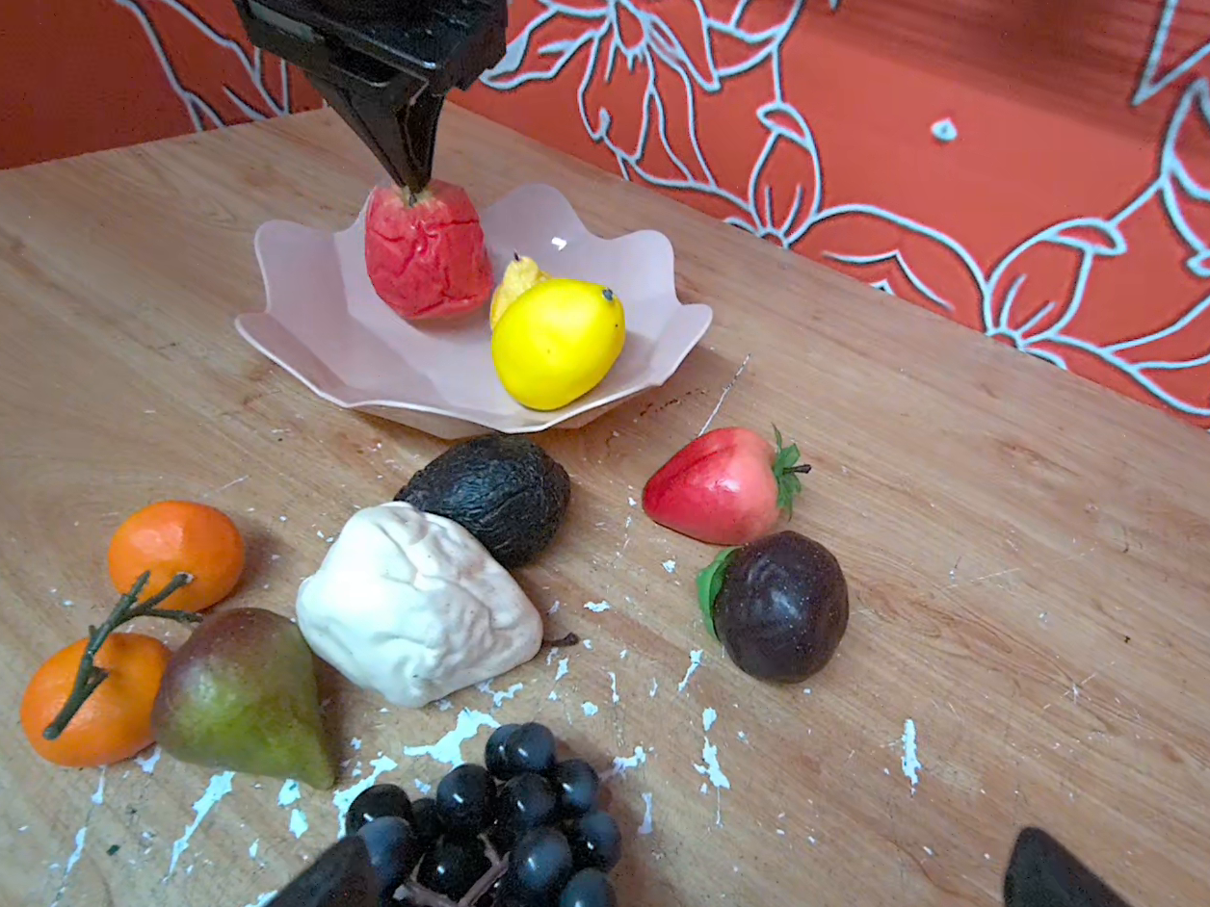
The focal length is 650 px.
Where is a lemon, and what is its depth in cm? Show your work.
Position in the image: (556, 341)
Edge pixels: (502, 383), (615, 295)
Apparent size = sqrt((615 - 502)**2 + (383 - 295)**2) = 143 px
Physical size ~ 8.0 cm
Distance = focal length * physical size / apparent size = 650 * 8.0 / 143 = 36.4 cm
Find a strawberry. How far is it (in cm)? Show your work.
Position in the image: (723, 490)
Edge pixels: (677, 531), (782, 441)
Apparent size = sqrt((782 - 677)**2 + (531 - 441)**2) = 138 px
Physical size ~ 7.3 cm
Distance = focal length * physical size / apparent size = 650 * 7.3 / 138 = 34.4 cm
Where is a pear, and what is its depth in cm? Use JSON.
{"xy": [235, 702], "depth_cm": 21.1}
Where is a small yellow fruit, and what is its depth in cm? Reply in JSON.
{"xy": [524, 273], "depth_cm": 40.0}
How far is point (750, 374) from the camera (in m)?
0.481
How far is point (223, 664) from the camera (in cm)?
21.2
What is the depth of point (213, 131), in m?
0.601
